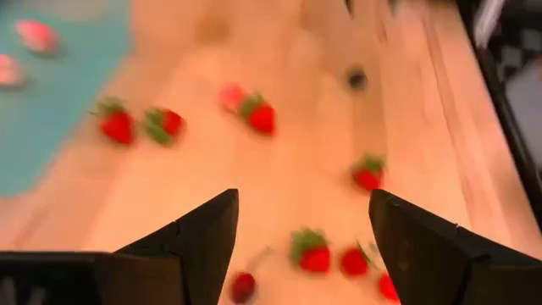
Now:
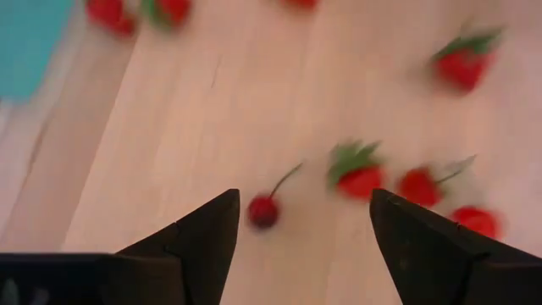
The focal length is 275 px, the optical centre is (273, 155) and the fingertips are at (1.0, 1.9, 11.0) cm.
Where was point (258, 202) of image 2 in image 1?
[236, 279]
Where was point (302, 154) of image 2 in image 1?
[269, 240]
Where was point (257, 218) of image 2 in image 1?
[235, 293]
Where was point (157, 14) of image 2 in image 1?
[158, 131]
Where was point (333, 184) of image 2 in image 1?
[294, 263]
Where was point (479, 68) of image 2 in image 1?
[377, 180]
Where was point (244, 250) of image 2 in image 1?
out of view
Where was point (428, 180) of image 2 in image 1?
[361, 255]
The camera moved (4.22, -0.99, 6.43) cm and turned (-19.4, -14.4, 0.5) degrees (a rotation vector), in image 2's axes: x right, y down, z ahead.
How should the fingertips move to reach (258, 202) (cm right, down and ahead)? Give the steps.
In image 1: (236, 279)
Lens distortion: small
Corrected for the turn = (236, 279) rotated by (19.4, 14.4, -0.5) degrees = (307, 178)
Shift in x = 307 - 258 = 49 px
Pixels from centre = 307 - 273 = 34 px
Depth = (focal length × move right - pixels from centre × move ahead) / shift = (275 × 4.22 - 34 × 6.43) / 49 = (1160.5 - 218.62) / 49 = 941.88 / 49 = 19.2 cm
Right of the camera = (x - centre x) × depth / focal length = (258 - 273) × 19.2 / 275 = -1.0 cm
Down from the camera = (y - centre y) × depth / focal length = (202 - 155) × 19.2 / 275 = 3.3 cm
Offset = (right, down, depth) - fingertips = (-1.0, 3.3, 19.2) - (1.0, 1.9, 11.0) = (-2.0, 1.4, 8.2) cm
Between the fingers? no
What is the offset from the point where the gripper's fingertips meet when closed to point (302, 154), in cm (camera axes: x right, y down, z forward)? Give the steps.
In image 1: (269, 240)
Lens distortion: small
Corrected for the turn = (269, 240) rotated by (19.4, 14.4, -0.5) degrees = (339, 145)
Shift in x = 339 - 302 = 37 px
Pixels from centre = 339 - 273 = 66 px
Depth = (focal length × move right - pixels from centre × move ahead) / shift = (275 × 4.22 - 66 × 6.43) / 37 = (1160.5 - 424.38) / 37 = 736.12 / 37 = 19.9 cm
Right of the camera = (x - centre x) × depth / focal length = (302 - 273) × 19.9 / 275 = 2.1 cm
Down from the camera = (y - centre y) × depth / focal length = (154 - 155) × 19.9 / 275 = -0.1 cm
Offset = (right, down, depth) - fingertips = (2.1, -0.1, 19.9) - (1.0, 1.9, 11.0) = (1.1, -2.0, 8.9) cm
Between the fingers? no
